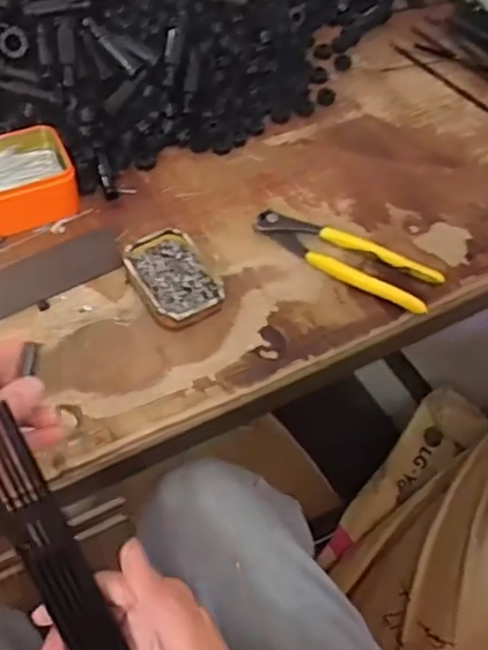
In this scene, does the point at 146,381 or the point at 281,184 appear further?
the point at 281,184

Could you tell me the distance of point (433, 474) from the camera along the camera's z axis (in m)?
1.031

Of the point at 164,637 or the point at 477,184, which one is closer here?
the point at 164,637

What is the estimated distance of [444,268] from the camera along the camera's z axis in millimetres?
605

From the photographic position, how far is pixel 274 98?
728mm

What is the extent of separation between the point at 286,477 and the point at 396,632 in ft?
1.132

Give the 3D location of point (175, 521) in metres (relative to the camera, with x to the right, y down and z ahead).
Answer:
(-0.055, 0.157, 0.549)

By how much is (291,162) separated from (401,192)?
4.15 inches

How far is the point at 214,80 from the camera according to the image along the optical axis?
27.84 inches

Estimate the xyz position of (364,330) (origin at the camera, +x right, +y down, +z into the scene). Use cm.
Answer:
(9.7, 0.5, 57.1)

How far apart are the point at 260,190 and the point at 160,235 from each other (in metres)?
0.113

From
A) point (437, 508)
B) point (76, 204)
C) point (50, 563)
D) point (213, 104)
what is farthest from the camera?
point (437, 508)

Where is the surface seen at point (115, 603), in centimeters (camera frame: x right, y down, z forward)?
(-8.1, 17.5, 42.7)

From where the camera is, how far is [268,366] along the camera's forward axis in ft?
1.793

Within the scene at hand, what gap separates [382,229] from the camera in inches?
24.93

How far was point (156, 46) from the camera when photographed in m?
0.689

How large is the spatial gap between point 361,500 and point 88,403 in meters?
0.643

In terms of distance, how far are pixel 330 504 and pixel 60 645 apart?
2.847 ft

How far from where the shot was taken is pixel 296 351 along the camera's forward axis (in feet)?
1.819

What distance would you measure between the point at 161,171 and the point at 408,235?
23.8 cm

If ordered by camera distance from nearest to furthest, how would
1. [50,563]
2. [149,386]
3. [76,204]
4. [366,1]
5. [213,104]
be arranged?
[50,563] < [149,386] < [76,204] < [213,104] < [366,1]

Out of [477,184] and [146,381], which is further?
[477,184]

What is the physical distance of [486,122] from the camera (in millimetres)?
717
